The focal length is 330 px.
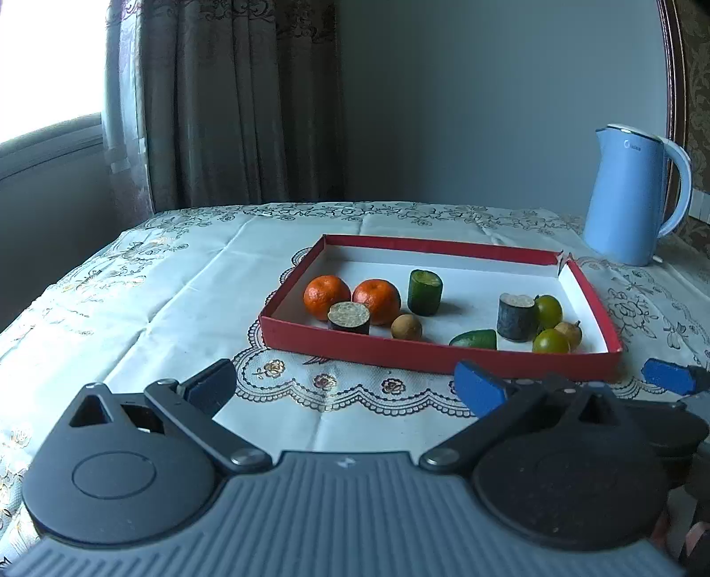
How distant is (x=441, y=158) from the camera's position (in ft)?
3.692

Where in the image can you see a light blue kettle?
(633, 196)

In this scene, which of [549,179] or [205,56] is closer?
[205,56]

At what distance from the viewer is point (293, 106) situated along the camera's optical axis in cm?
106.9

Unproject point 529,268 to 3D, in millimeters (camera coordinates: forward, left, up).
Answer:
(362, -224, 16)

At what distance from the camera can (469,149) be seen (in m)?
1.065

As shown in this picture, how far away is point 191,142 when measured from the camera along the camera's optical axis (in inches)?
26.90

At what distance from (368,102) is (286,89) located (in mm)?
326

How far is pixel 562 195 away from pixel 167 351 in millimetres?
1226

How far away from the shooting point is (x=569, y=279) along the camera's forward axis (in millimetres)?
327

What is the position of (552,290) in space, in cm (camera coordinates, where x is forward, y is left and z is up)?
(33.5, -24.2, -1.0)

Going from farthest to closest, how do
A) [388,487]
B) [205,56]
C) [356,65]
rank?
1. [356,65]
2. [205,56]
3. [388,487]

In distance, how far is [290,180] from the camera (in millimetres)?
1128

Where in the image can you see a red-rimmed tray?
(425, 355)

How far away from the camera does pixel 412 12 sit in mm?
912

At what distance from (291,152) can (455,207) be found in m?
0.722

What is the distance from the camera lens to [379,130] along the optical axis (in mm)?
1184

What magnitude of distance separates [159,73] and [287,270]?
615mm

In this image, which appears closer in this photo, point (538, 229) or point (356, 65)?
point (538, 229)
